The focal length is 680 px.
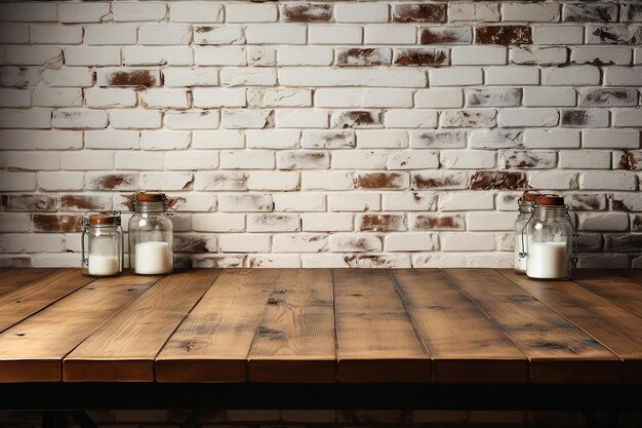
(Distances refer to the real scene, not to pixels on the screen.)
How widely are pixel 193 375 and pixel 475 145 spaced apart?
4.67ft

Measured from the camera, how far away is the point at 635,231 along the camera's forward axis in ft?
7.79

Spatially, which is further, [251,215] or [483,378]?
[251,215]

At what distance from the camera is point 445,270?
7.60 ft

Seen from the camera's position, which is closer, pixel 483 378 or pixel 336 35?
pixel 483 378

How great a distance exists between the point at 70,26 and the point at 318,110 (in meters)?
0.90

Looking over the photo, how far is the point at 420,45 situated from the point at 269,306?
43.7 inches

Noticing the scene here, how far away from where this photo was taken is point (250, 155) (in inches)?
92.7

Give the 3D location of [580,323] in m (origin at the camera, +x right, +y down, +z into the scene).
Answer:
(0.59, 0.25, 1.55)

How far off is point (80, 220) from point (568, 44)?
179 cm

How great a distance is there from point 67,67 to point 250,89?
634 millimetres

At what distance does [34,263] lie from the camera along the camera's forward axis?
238 cm

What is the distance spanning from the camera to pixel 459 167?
2.35m

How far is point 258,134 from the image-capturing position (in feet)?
7.71

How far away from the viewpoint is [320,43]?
91.9 inches

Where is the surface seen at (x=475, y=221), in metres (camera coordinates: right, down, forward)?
(0.54, 0.02, 2.37)

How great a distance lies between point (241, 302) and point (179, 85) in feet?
2.96

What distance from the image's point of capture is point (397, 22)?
2332 millimetres

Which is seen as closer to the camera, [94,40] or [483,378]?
[483,378]

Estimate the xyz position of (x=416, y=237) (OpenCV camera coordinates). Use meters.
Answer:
(0.33, 0.08, 2.37)

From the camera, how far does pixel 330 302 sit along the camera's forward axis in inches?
70.9
